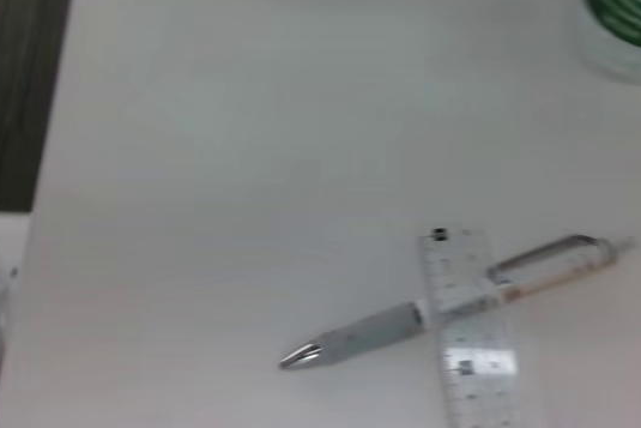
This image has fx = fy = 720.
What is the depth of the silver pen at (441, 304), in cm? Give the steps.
Real span ≈ 14.5 cm
Endpoints: (280, 362), (618, 241)
Span in pixels = √((618 − 280)² + (362 − 241)²) = 359 px
Distance from the camera = focal length × real span ÷ span in pixels = 720 × 14.5 ÷ 359 = 29.1 cm
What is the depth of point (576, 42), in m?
0.34
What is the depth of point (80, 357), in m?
0.27
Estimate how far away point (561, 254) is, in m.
0.29
